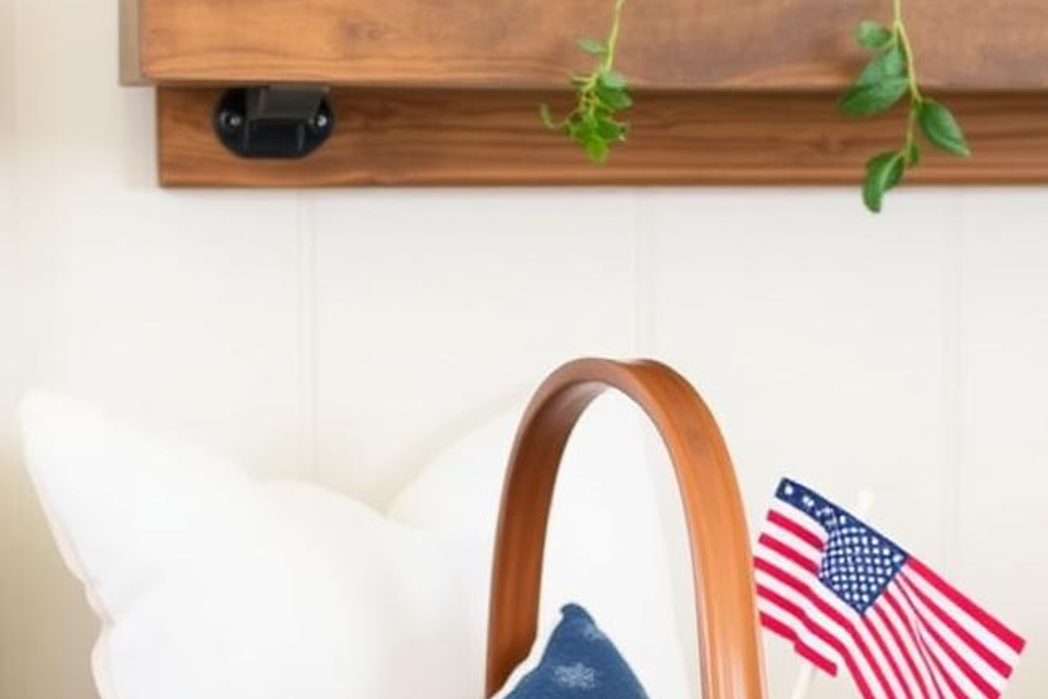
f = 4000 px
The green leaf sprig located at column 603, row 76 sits 1.8 m from the camera.
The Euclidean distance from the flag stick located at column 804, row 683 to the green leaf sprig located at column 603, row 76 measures 0.3 m.
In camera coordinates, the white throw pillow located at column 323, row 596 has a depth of 1.8 m.
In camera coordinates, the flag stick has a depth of 1.7 m.
